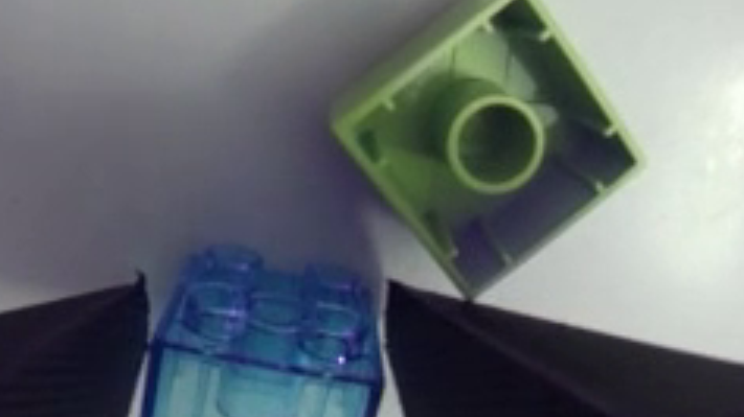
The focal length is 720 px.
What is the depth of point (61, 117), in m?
0.116
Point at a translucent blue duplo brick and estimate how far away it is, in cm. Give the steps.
Position in the image: (265, 384)
Edges: (153, 342), (381, 387)
Size in the image = sqrt((381 - 153)^2 + (387 - 342)^2) = 232 px
Actual size ≈ 3.6 cm
Distance from the camera = focal length * actual size / size in the image = 720 * 3.6 / 232 = 11.2 cm
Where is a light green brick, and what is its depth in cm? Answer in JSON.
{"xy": [488, 136], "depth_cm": 9.6}
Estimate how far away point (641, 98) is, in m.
0.109
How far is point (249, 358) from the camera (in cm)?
10.6
